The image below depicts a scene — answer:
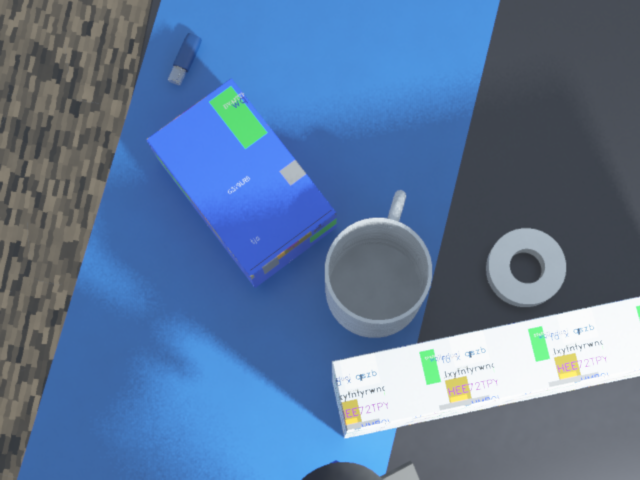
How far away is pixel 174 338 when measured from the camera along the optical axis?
3.424 feet

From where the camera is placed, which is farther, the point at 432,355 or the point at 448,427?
the point at 448,427

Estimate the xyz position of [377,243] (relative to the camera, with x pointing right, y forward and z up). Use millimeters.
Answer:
(53, 1051, -3)

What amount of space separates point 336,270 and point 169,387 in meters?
0.184

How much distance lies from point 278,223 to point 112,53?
1.054 m

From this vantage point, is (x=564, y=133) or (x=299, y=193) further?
(x=564, y=133)

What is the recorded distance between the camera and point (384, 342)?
1.041 meters

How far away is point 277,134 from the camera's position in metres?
1.080

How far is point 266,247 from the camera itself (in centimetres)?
99.4

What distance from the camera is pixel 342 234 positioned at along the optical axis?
95.5cm

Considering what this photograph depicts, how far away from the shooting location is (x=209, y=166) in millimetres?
1009

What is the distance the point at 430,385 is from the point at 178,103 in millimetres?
403

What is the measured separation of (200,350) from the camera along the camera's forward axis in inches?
40.99

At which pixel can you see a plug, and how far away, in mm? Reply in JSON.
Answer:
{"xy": [185, 58], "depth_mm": 1081}

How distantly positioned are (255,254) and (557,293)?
0.280m

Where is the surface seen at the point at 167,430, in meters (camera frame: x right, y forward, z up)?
(-0.136, 1.028, -0.170)

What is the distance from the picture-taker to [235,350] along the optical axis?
1041mm

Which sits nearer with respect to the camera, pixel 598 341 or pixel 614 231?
pixel 598 341
